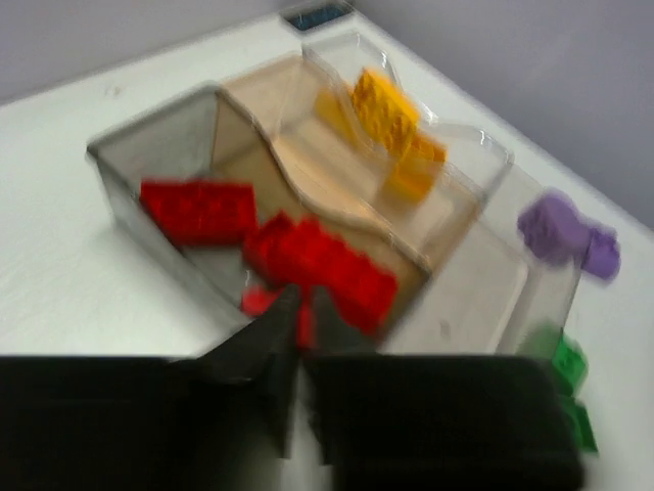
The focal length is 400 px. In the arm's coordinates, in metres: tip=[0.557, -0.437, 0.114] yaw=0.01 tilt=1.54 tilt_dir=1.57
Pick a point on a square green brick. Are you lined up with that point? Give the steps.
Square green brick: pixel (587, 435)
Going straight down, the gripper lands at: (257, 372)
Error right in the image ≈ 0.213 m
Error up in the image ≈ -0.017 m
Image right, in the arm's axes = (cos(yaw), sin(yaw)) = (cos(0.01), sin(0.01)) = (1.000, 0.010)
Image up, in the arm's axes = (-sin(yaw), cos(yaw)) = (-0.010, 1.000)
Move = error right × image right + error up × image up = 0.213 × (1.000, 0.010) + (-0.017) × (-0.010, 1.000) = (0.213, -0.015) m
New position = tip + move = (0.557, -0.437) + (0.213, -0.015) = (0.770, -0.452) m
Distance to move = √(0.213² + (-0.015)²) = 0.214 m
Lined up (within 0.02 m)? 0.214 ≥ 0.02, so no
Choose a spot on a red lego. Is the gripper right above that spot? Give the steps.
Red lego: pixel (196, 212)
Going straight down, the gripper lands at: (257, 372)
Error right in the image ≈ -0.048 m
Error up in the image ≈ 0.073 m
Image right, in the arm's axes = (cos(yaw), sin(yaw)) = (cos(0.01), sin(0.01)) = (1.000, 0.010)
Image up, in the arm's axes = (-sin(yaw), cos(yaw)) = (-0.010, 1.000)
Move = error right × image right + error up × image up = -0.048 × (1.000, 0.010) + 0.073 × (-0.010, 1.000) = (-0.049, 0.073) m
New position = tip + move = (0.557, -0.437) + (-0.049, 0.073) = (0.508, -0.364) m
Distance to move = √((-0.049)² + 0.073²) = 0.088 m
Lined up (within 0.02 m)? 0.088 ≥ 0.02, so no
